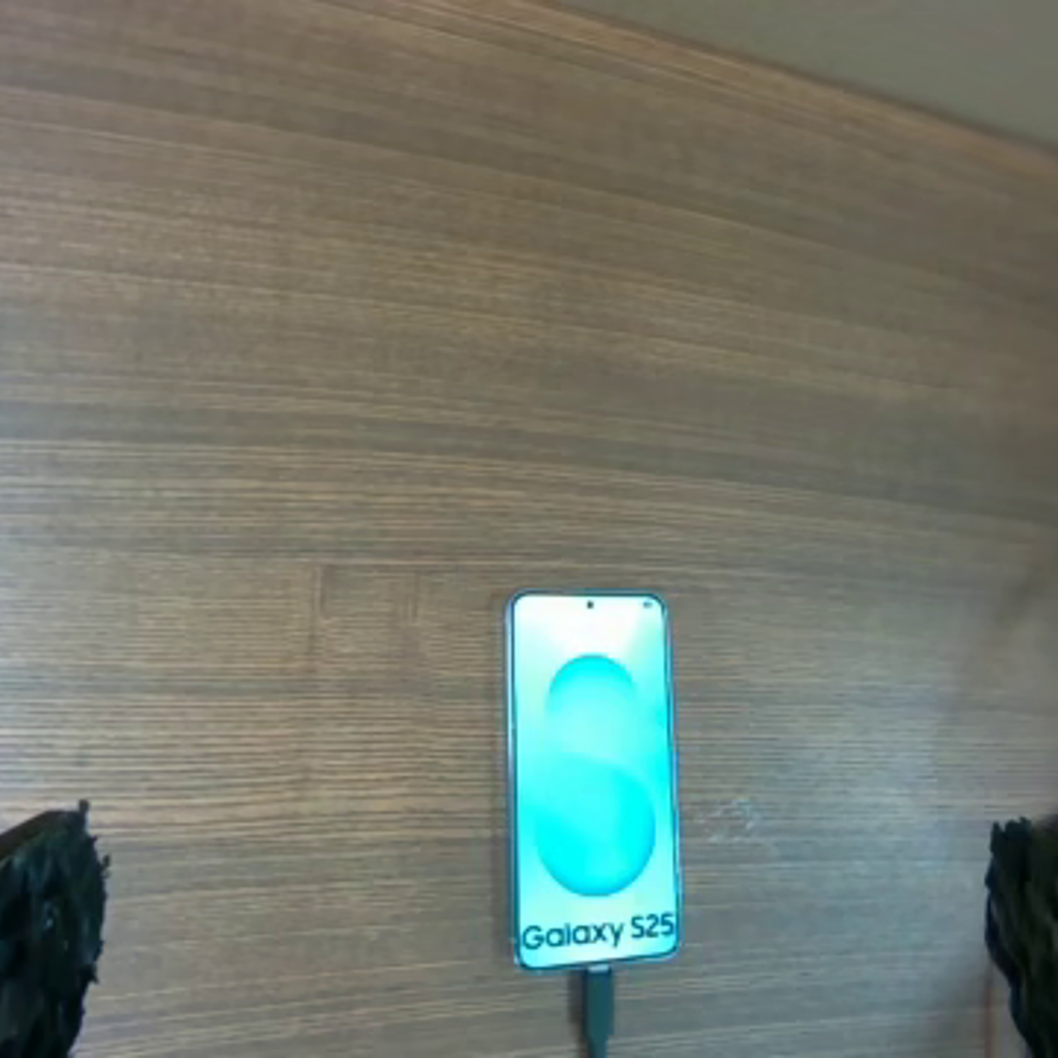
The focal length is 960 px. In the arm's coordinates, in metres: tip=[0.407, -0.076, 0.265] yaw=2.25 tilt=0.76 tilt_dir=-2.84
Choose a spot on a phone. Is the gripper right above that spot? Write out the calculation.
Phone: pixel (598, 912)
Where the gripper would land: (305, 792)
Offset right in the picture ≈ 0.114 m
Offset up in the picture ≈ -0.045 m
Picture right, in the arm's axes = (cos(yaw), sin(yaw)) = (cos(2.25), sin(2.25)) = (-0.628, 0.778)
Picture up, in the arm's axes = (-sin(yaw), cos(yaw)) = (-0.778, -0.628)
Move = offset right × picture right + offset up × picture up = 0.114 × (-0.628, 0.778) + (-0.045) × (-0.778, -0.628) = (-0.037, 0.117) m
Goal = tip + move = (0.407, -0.076) + (-0.037, 0.117) = (0.370, 0.041) m
Distance to move = √((-0.037)² + 0.117²) = 0.123 m
Lined up (within 0.02 m)? 0.123 ≥ 0.02, so no
